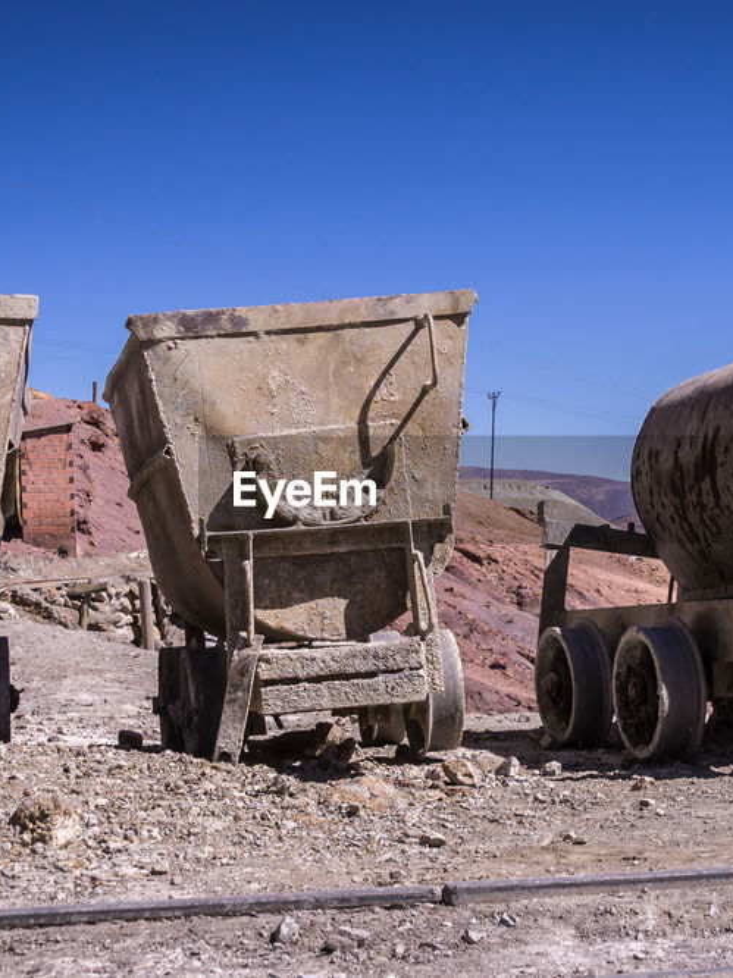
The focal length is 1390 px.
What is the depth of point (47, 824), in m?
5.609
